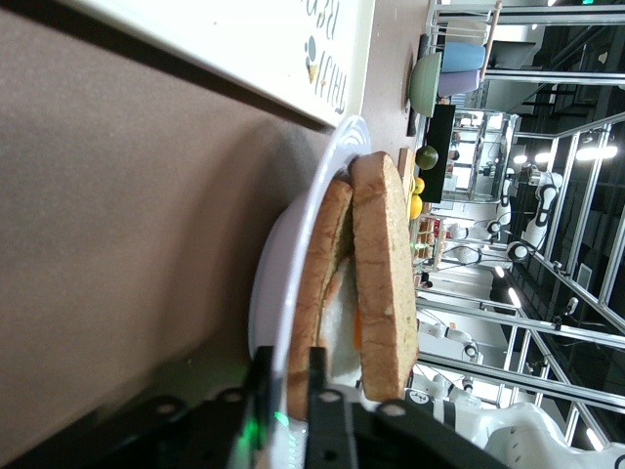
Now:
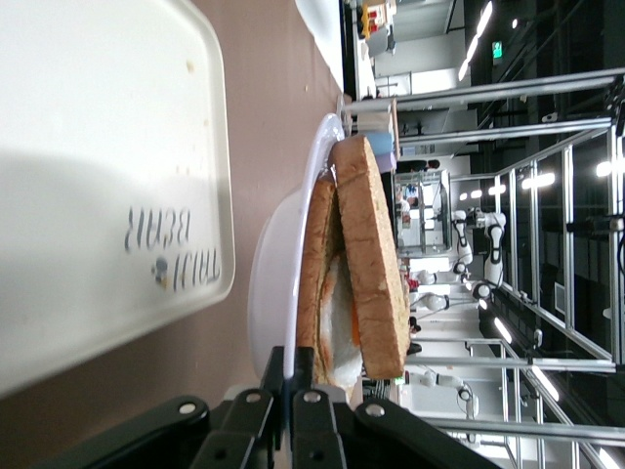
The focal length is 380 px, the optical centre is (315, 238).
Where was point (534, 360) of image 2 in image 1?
[562, 326]
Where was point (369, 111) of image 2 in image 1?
[465, 15]
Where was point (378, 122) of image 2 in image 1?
[472, 30]
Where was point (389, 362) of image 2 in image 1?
moved
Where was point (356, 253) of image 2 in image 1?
moved
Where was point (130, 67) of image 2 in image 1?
out of view
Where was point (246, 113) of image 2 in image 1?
out of view
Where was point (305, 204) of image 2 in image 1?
moved
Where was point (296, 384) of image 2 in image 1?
on the gripper
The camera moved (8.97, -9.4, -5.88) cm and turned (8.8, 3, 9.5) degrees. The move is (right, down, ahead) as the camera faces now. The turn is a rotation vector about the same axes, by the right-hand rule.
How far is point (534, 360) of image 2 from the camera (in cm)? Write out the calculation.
Match in image 1: (562, 326)
Lens distortion: small
Corrected for the turn = (562, 326) rotated by (-8.8, -3, -9.5) degrees = (560, 344)
Shift in x = 560 - 534 = 26 px
Pixels from centre = 560 - 315 = 245 px
Depth = (focal length × move right - pixels from centre × move ahead) / shift = (380 × 8.97 - 245 × (-5.88)) / 26 = (3408.6 - (-1440.6)) / 26 = 4849.2 / 26 = 186.5 cm
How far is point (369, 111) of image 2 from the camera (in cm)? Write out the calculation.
Match in image 1: (465, 15)
Lens distortion: small
Corrected for the turn = (465, 15) rotated by (-8.8, -3, -9.5) degrees = (402, 73)
Shift in y = 73 - 111 = -38 px
Pixels from centre = 73 - 238 = -165 px
Depth = (focal length × move down - pixels from centre × move ahead) / shift = (380 × (-9.4) - (-165) × (-5.88)) / (-38) = (-3572 - 970.2) / (-38) = -4542.2 / (-38) = 119.5 cm
